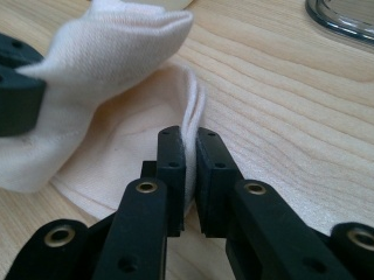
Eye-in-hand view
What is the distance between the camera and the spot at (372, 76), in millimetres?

137

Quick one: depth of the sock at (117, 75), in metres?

0.075

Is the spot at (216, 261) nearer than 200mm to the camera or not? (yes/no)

Yes.

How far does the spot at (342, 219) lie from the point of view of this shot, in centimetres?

10.2

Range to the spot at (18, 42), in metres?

0.073

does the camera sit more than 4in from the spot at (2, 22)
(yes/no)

Yes.

